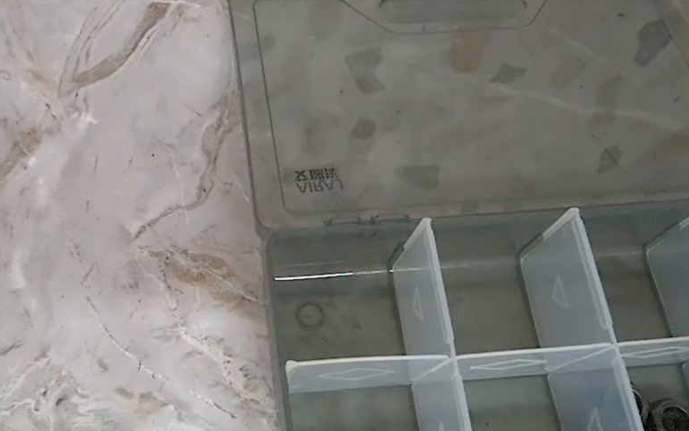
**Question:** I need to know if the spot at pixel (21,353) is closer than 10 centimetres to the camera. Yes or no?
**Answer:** No

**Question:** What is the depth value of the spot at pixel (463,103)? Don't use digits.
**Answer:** Forty-one centimetres

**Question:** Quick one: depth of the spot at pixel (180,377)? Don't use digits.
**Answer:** Thirty centimetres

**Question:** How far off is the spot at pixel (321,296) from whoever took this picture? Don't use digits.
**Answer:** Thirty-three centimetres

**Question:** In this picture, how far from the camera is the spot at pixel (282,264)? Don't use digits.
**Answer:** Thirty-two centimetres

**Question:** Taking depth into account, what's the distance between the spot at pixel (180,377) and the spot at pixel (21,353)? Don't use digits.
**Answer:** Nine centimetres

